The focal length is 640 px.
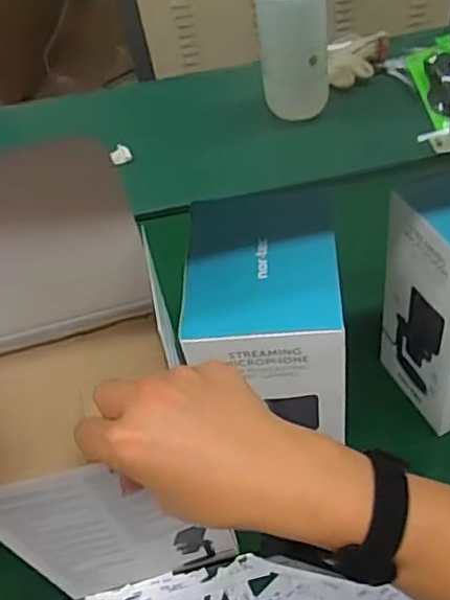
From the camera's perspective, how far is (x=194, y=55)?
2069mm

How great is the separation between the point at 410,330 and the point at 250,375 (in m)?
0.203

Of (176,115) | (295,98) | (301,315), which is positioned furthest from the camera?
(176,115)

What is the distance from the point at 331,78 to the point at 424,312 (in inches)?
23.75

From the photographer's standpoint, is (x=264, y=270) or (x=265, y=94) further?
(x=265, y=94)

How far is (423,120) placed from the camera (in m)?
0.999

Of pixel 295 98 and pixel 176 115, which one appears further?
pixel 176 115

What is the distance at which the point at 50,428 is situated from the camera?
43.6cm

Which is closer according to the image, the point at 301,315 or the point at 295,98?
the point at 301,315

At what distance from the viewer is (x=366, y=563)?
0.327 m

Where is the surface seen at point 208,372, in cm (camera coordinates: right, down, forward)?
(-0.9, 4.2, 35.9)

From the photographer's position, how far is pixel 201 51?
206.8 cm

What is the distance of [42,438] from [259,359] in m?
0.156

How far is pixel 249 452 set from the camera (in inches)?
12.64

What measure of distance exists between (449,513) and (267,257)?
235 mm

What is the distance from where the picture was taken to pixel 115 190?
1.362 feet

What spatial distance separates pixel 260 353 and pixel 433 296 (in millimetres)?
168

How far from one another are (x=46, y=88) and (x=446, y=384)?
8.064 feet

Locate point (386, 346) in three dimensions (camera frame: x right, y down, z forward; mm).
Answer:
(171, 50, 662)

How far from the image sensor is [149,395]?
343 mm

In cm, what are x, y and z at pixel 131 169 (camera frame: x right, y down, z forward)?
(-13.3, -18.5, 100.8)

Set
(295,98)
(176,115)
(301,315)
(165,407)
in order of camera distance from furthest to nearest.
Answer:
(176,115) → (295,98) → (301,315) → (165,407)

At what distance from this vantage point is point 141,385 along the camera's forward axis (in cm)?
35.1
